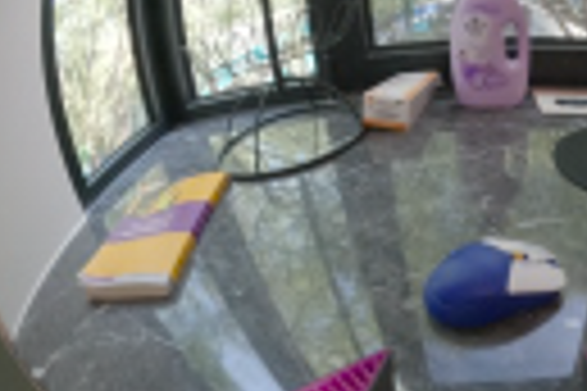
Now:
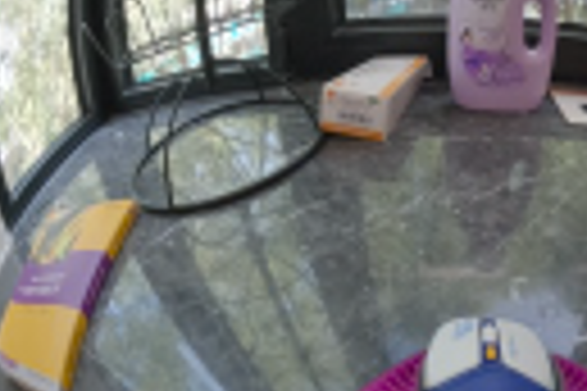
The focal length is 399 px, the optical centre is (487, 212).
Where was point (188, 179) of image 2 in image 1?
[263, 160]
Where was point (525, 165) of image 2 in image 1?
[509, 145]
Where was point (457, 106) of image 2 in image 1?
[460, 106]
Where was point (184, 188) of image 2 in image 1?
[261, 164]
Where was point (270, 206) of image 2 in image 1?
[327, 177]
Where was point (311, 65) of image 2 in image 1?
[351, 81]
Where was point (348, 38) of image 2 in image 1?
[379, 60]
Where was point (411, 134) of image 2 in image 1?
[428, 128]
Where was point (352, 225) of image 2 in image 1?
[387, 176]
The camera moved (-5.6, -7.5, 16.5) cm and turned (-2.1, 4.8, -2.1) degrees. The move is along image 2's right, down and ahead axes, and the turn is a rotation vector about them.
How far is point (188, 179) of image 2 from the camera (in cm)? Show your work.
In image 1: (263, 160)
Lens distortion: too large to triangulate
Depth by eye ≈ 33.0 cm
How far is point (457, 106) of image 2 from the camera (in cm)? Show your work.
In image 1: (460, 106)
Lens distortion: small
Corrected for the turn = (460, 106) rotated by (2.1, -4.8, 2.1) degrees = (430, 88)
Parallax in x = 430 - 457 = -27 px
Pixels from centre = 430 - 487 = -57 px
Depth = (focal length × move right - pixels from centre × move ahead) / parallax = (399 × (-5.6) - (-57) × 16.5) / (-27) = (-2234.4 - (-940.5)) / (-27) = -1293.9 / (-27) = 47.9 cm
